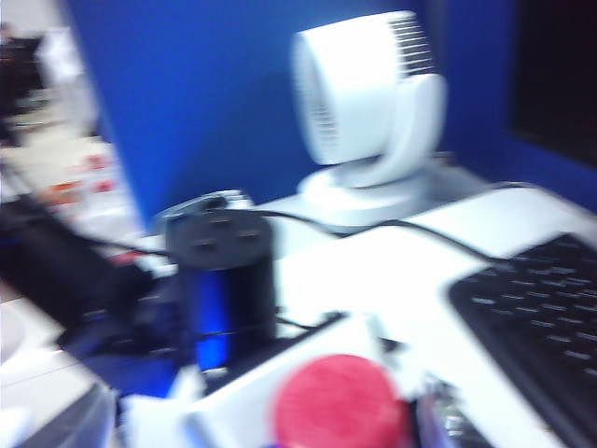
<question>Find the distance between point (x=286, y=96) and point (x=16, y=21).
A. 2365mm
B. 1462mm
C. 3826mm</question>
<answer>C.</answer>
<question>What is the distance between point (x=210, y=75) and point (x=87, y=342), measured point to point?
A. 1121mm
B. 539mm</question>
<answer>B.</answer>
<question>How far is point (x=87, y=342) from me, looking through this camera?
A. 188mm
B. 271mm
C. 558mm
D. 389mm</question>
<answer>B.</answer>
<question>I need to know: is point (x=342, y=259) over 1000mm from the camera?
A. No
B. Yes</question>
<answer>A.</answer>
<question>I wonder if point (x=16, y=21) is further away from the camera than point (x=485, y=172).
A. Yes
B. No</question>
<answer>A.</answer>
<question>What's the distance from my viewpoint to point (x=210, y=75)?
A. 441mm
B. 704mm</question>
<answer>B.</answer>
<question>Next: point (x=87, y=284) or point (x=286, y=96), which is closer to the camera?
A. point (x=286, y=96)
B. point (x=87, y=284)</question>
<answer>B.</answer>
